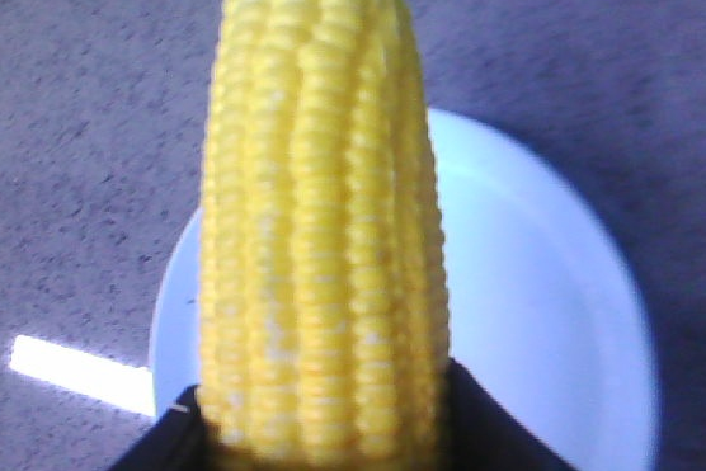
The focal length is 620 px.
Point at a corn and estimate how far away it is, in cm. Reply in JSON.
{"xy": [326, 329], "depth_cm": 9.2}
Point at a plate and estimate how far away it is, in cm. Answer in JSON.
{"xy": [549, 324], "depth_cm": 19.7}
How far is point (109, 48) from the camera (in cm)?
34.6
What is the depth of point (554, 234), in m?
0.194
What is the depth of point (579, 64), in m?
0.215
